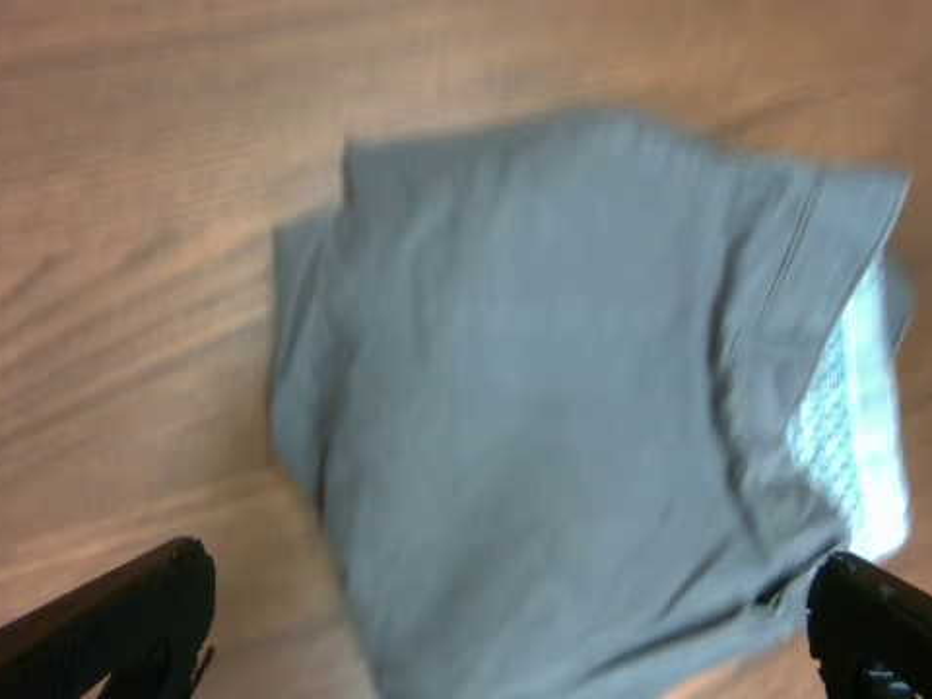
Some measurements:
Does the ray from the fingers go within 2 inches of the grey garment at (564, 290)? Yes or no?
Yes
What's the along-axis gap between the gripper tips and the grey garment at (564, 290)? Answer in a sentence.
Only counting the approach direction, the grey garment at (564, 290) is forward of the fingertip plane by 7.4 inches.
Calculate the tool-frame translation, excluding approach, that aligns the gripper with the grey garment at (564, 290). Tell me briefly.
Go 0.8 inches to the right and 1.0 inches down.
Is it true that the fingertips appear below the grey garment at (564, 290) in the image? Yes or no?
Yes.
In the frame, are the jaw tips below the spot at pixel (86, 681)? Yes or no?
No.
